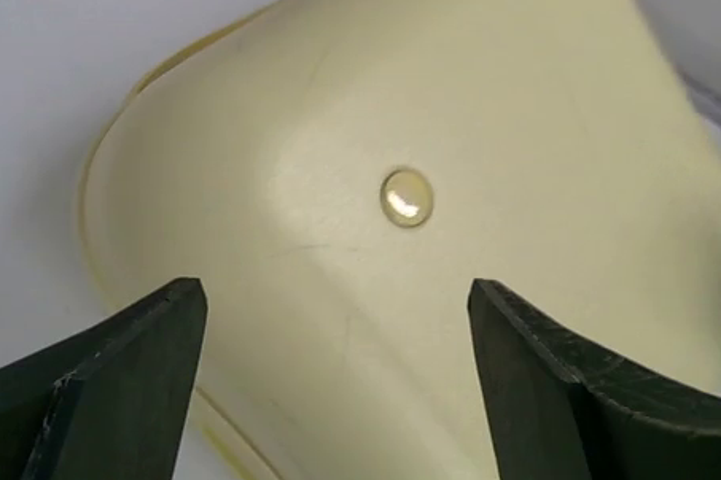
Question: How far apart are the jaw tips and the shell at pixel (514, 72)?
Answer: 9 in

